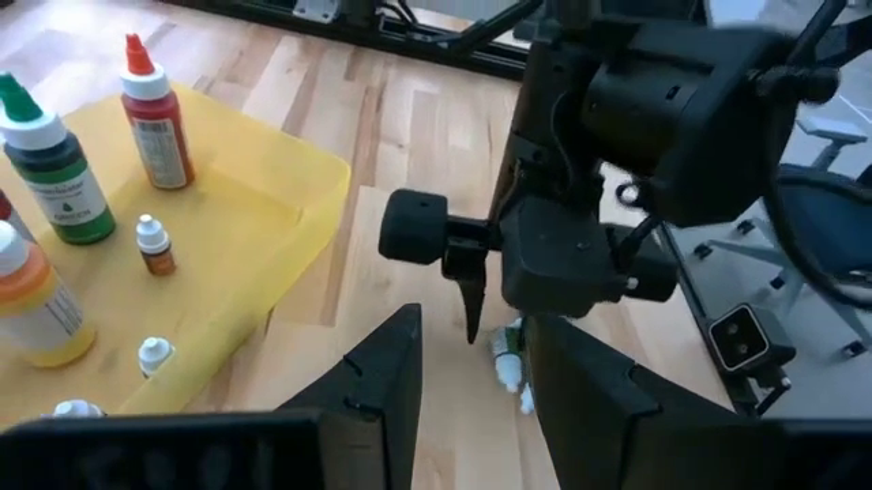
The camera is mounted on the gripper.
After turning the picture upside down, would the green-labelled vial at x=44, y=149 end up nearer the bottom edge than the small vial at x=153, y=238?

yes

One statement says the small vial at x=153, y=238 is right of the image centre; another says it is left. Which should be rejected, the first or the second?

the first

